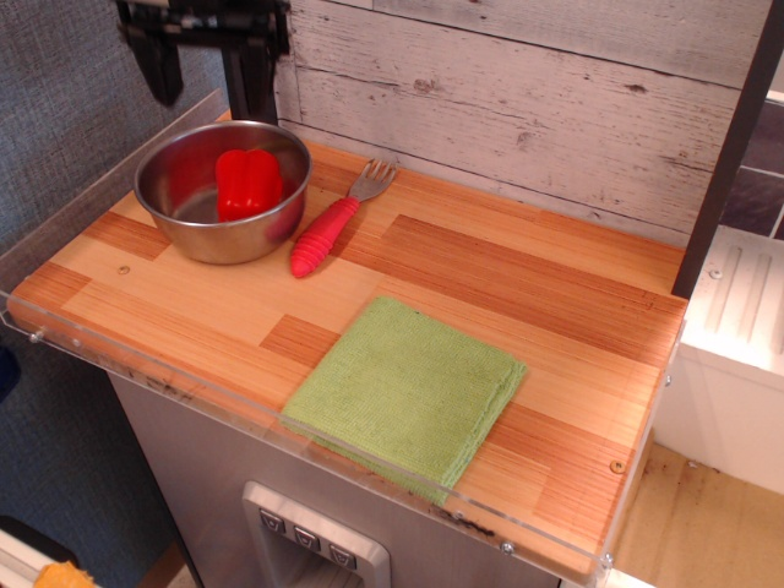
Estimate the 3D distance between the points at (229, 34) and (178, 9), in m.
0.031
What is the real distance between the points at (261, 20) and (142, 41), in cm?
6.9
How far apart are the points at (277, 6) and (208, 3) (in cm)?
3.7
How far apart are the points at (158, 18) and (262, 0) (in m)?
0.068
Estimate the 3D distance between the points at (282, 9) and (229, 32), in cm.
3.8
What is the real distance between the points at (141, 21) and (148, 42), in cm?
1.3
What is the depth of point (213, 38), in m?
0.428
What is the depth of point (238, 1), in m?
0.416
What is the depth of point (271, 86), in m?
0.464
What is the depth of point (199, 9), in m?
0.409
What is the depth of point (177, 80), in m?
0.466
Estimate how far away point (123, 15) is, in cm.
42.7
